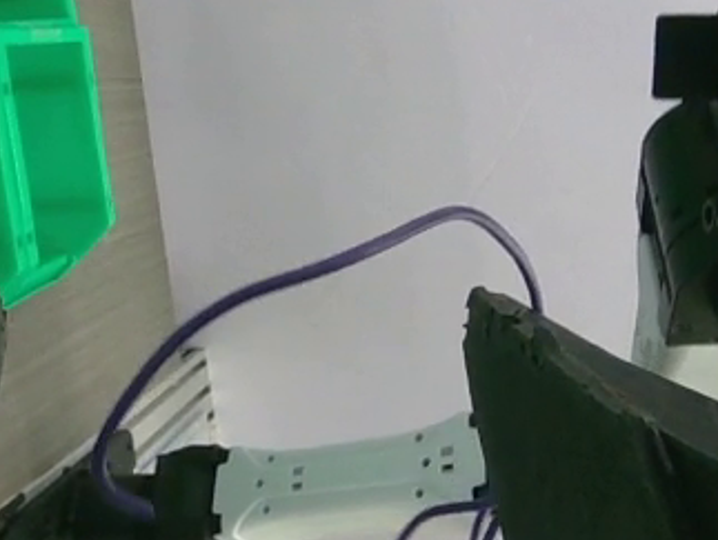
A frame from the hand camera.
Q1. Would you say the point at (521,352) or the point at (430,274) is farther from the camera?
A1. the point at (430,274)

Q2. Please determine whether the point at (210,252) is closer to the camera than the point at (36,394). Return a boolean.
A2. false

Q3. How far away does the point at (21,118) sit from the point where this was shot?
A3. 58.1 centimetres

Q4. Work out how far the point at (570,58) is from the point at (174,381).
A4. 50.1 centimetres

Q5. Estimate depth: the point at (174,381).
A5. 88.9 centimetres

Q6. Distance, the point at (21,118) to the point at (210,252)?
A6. 36.7 centimetres

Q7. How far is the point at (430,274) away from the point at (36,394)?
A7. 42.0 centimetres

